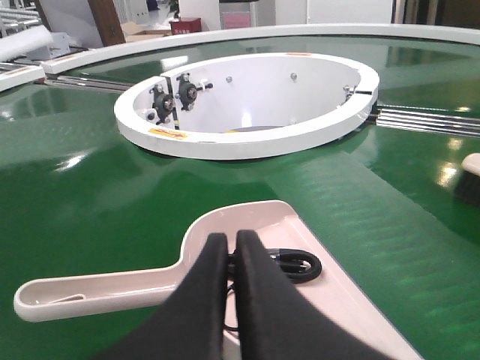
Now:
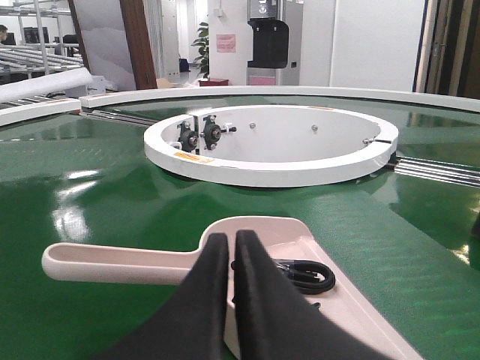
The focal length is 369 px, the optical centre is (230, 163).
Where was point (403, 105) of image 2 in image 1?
[382, 39]
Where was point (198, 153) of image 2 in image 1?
[175, 117]
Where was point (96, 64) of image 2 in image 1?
[54, 19]
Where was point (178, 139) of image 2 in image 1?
[153, 106]
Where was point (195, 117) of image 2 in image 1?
[167, 78]
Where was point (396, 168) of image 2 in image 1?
[377, 120]
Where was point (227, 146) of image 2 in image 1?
[205, 104]
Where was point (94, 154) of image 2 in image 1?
[65, 134]
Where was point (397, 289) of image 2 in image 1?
[382, 266]
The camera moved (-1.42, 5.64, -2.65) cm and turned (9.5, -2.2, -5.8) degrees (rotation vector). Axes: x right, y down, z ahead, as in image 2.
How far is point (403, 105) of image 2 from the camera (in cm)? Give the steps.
Match in image 1: (382, 39)
Lens distortion: small
Without the rotation = (382, 39) rotated by (-9.5, 2.2, 5.8) degrees = (401, 119)
Parallax in y = 119 - 105 = 14 px
Pixels from centre = 119 - 163 = -44 px
Depth = (focal length * move down - pixels from centre * move ahead) / parallax = (369 * 5.64 - (-44) * (-2.65)) / 14 = (2081.16 - 116.6) / 14 = 1964.56 / 14 = 140.3 cm
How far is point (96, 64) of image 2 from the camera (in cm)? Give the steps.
Match in image 1: (54, 19)
Lens distortion: small
Without the rotation = (54, 19) rotated by (-9.5, 2.2, 5.8) degrees = (91, 73)
Parallax in y = 73 - 64 = 9 px, too small to triangulate
Estimated depth ~ 218.7 cm
